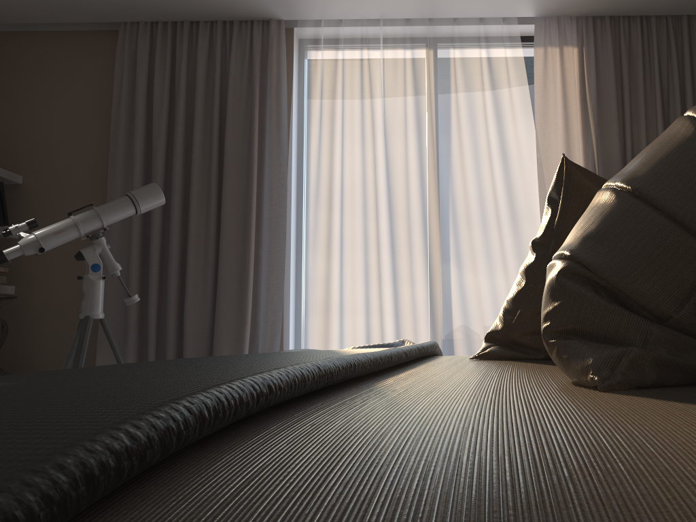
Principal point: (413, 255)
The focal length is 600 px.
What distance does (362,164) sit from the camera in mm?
3469

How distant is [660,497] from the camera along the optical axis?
0.27 meters

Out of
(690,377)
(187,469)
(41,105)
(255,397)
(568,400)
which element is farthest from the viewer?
(41,105)

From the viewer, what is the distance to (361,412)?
0.48 metres

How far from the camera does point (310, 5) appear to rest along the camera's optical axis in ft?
11.1

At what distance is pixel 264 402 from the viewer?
0.46m

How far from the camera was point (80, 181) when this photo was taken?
354cm

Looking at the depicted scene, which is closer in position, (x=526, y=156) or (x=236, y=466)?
(x=236, y=466)

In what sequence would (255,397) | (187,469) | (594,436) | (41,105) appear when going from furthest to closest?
(41,105), (255,397), (594,436), (187,469)

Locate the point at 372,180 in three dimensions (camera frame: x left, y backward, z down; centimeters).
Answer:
(23, -343, -43)

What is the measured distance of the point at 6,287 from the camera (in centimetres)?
340

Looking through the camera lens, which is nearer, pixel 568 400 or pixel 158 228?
pixel 568 400

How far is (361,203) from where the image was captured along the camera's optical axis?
3.45m

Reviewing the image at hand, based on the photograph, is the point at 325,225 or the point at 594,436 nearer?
the point at 594,436

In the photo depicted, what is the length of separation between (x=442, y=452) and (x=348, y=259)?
3070mm

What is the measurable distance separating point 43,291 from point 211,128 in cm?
136

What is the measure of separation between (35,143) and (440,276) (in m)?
2.54

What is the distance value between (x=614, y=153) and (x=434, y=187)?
104 cm

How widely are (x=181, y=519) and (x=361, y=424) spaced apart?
174mm

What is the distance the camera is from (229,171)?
3367 mm

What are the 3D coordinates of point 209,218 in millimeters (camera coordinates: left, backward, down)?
(1146, -3348, -205)

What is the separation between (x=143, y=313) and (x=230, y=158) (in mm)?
1000

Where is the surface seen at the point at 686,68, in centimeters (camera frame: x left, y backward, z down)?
(-159, -349, -109)
